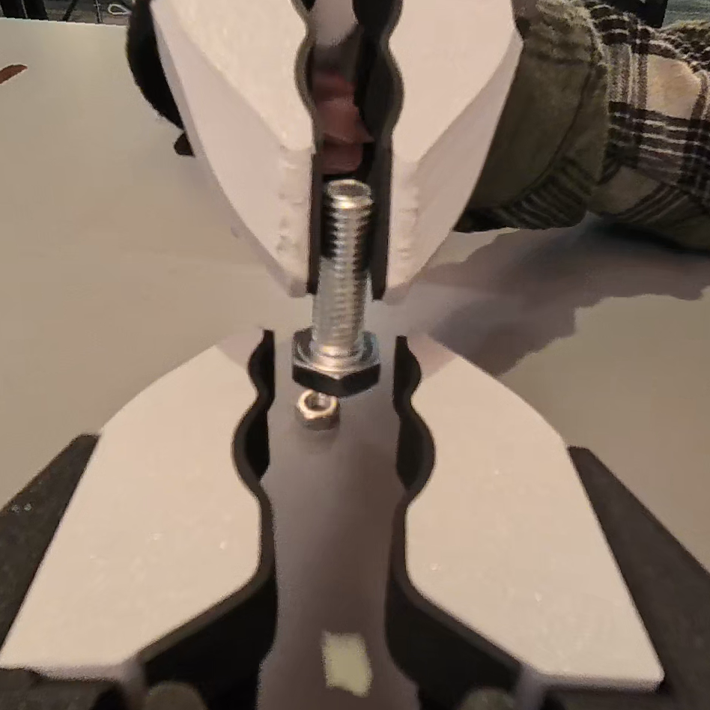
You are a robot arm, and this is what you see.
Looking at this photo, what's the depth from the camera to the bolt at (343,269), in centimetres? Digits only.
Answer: 10.5
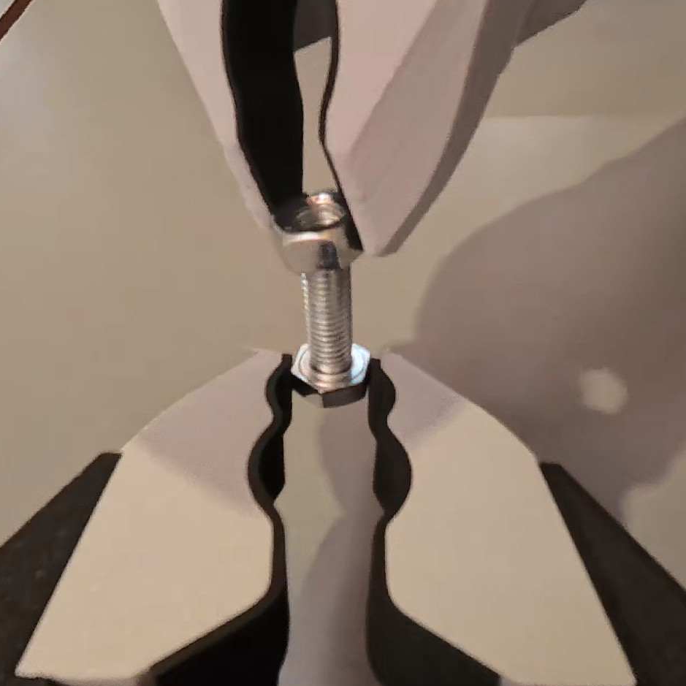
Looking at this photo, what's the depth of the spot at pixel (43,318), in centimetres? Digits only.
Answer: 27.6
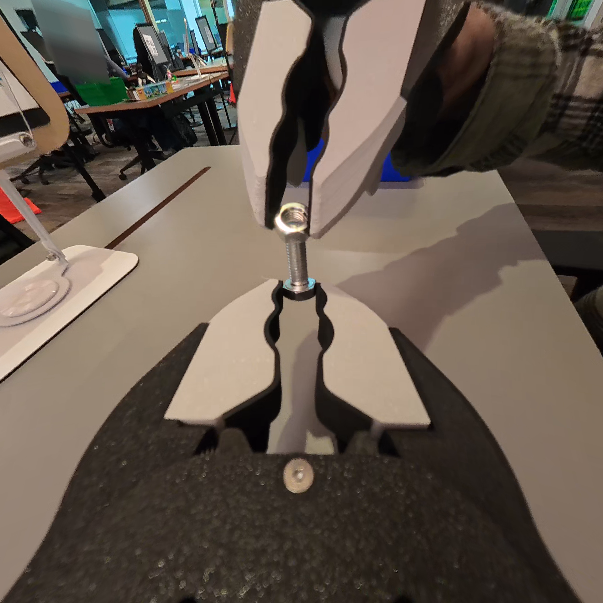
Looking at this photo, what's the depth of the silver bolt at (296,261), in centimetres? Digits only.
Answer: 11.7
